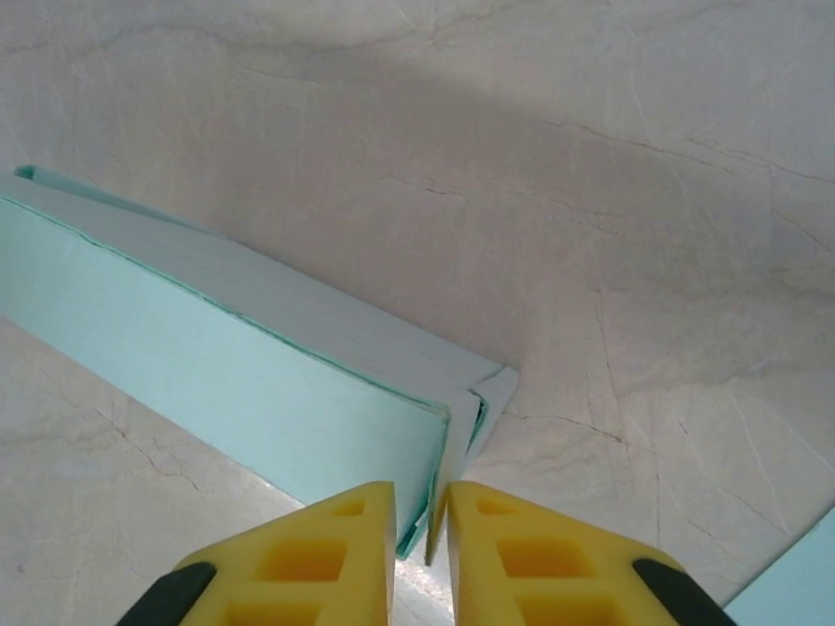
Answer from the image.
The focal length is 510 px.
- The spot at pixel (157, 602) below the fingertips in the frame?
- Yes
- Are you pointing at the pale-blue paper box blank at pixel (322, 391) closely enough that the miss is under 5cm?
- Yes
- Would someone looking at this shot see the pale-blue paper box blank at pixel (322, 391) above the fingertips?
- Yes
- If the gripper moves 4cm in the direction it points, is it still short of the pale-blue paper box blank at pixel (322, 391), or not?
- No
